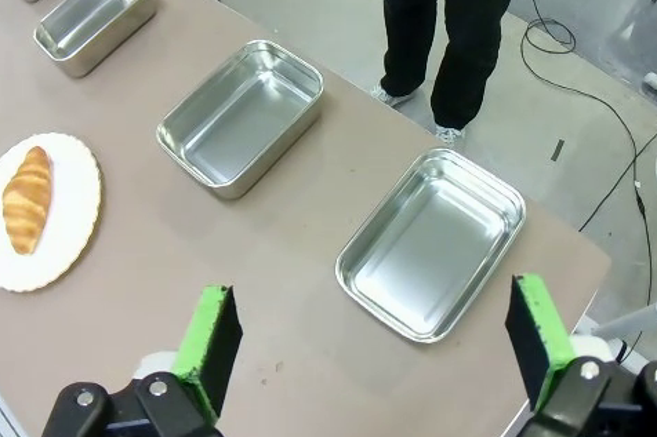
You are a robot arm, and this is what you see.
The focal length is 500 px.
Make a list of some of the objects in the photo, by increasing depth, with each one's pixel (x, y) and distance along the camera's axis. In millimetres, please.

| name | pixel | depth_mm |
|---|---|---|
| rectangular metal tray | [425, 252] | 521 |
| croissant | [26, 197] | 528 |
| rectangular metal tray | [238, 123] | 609 |

